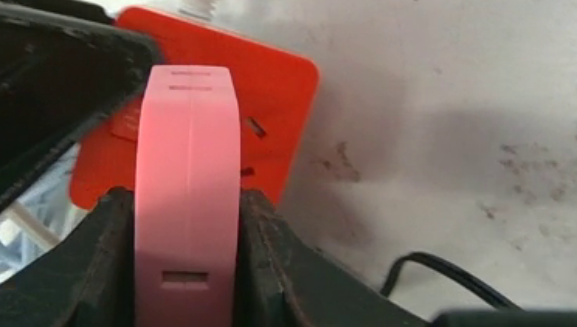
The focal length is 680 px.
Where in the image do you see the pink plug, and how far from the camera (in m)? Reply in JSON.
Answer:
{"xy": [183, 134], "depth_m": 0.107}

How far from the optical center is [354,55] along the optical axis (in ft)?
0.773

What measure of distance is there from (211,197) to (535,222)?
12.1 cm

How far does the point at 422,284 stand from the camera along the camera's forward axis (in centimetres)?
22.0

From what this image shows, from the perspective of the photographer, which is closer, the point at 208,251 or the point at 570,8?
the point at 208,251

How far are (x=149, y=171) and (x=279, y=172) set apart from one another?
0.306 feet

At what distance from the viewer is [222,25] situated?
0.923 ft

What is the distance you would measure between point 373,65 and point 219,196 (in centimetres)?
13.7

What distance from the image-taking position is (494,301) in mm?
204

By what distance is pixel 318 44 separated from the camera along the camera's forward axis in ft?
0.808

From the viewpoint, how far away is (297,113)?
0.192m

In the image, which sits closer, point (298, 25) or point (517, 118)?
point (517, 118)

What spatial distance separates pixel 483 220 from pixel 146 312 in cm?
12.5

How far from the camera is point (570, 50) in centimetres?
18.7

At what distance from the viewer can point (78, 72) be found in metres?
0.158

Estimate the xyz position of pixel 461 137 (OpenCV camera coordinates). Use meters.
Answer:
(0.051, -0.008, 0.210)

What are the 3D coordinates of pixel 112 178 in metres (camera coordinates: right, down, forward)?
(-0.050, 0.004, 0.187)
